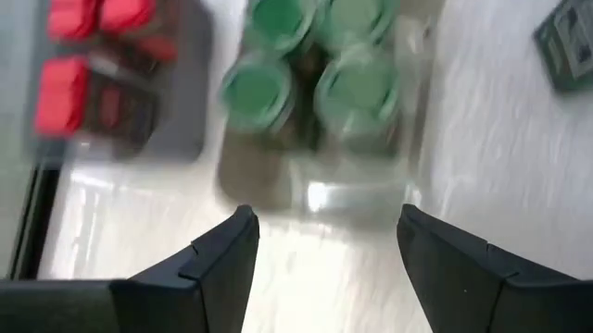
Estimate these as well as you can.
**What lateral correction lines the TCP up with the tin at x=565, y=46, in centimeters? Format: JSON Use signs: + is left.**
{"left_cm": -18.0}

